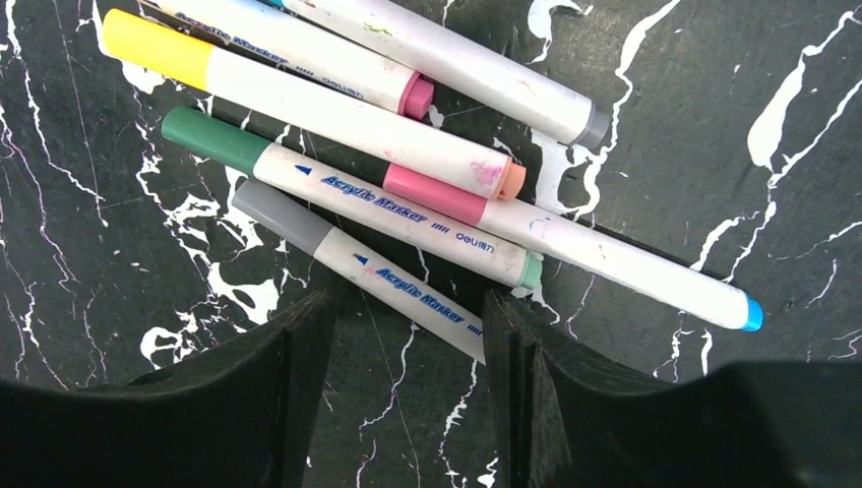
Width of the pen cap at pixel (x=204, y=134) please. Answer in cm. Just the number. 1.2
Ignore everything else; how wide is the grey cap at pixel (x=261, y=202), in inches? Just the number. 0.5
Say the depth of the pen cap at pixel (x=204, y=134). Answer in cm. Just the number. 13.0
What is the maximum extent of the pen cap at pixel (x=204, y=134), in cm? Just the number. 3.0
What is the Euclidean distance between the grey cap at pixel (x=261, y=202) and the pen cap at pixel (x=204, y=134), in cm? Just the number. 2.5
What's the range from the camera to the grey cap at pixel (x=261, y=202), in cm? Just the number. 13.9
